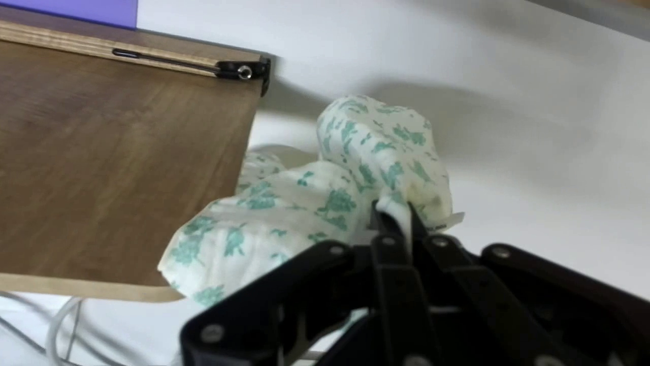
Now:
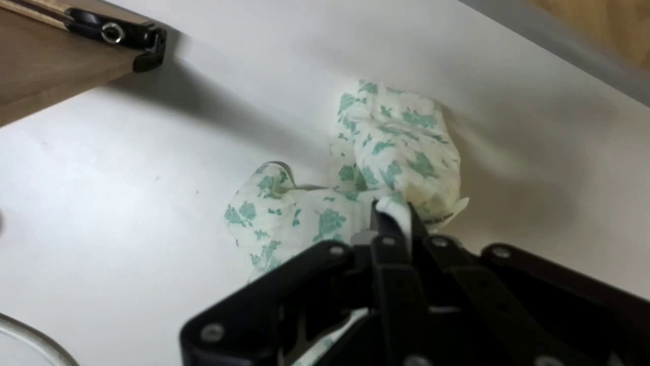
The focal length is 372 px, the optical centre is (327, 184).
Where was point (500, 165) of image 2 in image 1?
[527, 111]
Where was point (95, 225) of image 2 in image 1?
hidden
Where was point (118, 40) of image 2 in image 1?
[249, 77]
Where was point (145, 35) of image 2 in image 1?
[262, 68]
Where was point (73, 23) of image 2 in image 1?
[220, 71]
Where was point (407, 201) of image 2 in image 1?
moved
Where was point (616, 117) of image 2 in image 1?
[620, 55]
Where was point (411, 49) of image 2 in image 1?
[448, 33]
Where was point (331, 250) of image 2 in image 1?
on the gripper
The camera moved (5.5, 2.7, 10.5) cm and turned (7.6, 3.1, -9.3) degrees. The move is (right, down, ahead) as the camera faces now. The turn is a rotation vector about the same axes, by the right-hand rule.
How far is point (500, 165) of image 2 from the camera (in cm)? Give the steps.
In image 1: (527, 111)
Lens distortion: small
Corrected for the turn = (527, 111) rotated by (-7.6, -3.1, 9.3) degrees = (505, 193)
Shift in y = 193 − 165 = 28 px
Pixels from centre = 193 − 184 = 9 px
Depth = (focal length × move down − pixels from centre × move ahead) ÷ shift = (372 × 2.7 − 9 × 10.5) ÷ 28 = (1004.4 − 94.5) ÷ 28 = 909.9 ÷ 28 = 32.5 cm
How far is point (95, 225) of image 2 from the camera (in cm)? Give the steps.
In image 1: hidden, so can't triangulate
Depth ≈ 27.9 cm
